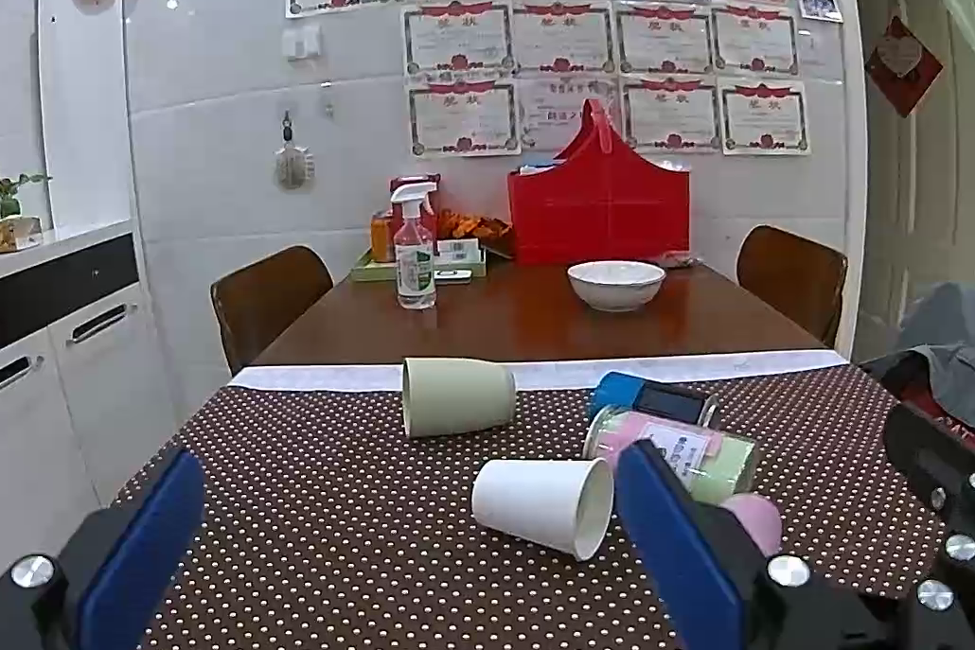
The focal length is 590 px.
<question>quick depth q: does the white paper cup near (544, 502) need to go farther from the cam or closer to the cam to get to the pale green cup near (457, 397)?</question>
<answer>farther</answer>
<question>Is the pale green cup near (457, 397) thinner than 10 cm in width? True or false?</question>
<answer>True.</answer>
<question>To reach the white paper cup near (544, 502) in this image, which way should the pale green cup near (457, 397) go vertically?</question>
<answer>down</answer>
